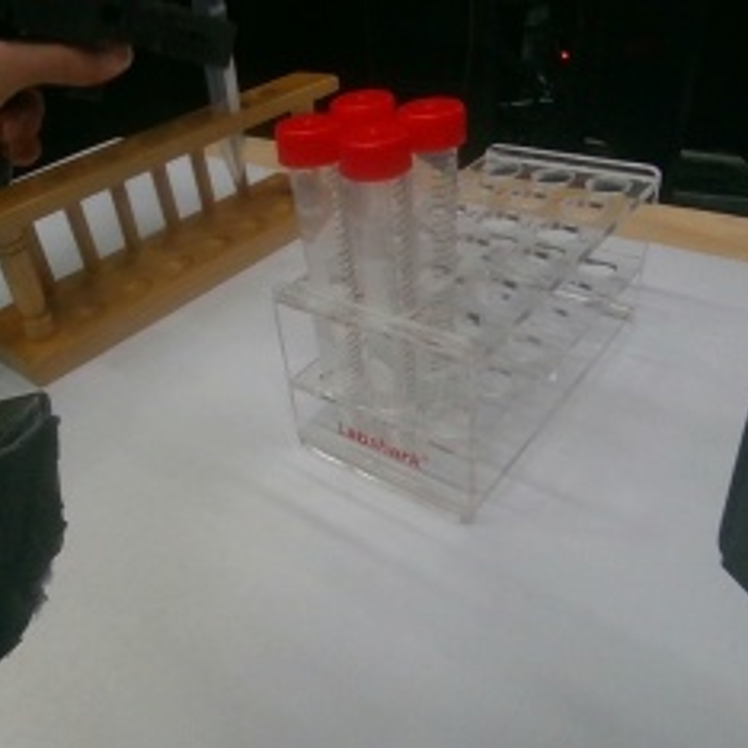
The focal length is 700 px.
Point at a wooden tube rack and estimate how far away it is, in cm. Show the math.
Location: (78, 311)
Edges: (126, 137), (193, 296)
Size in pixels = √((193 - 126)² + (296 - 137)²) = 173 px
Physical size ≈ 8.9 cm
Depth = focal length × physical size / size in pixels = 700 × 8.9 / 173 = 36.0 cm
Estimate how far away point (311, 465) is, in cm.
27.6
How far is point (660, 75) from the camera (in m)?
1.544
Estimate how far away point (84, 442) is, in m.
0.303
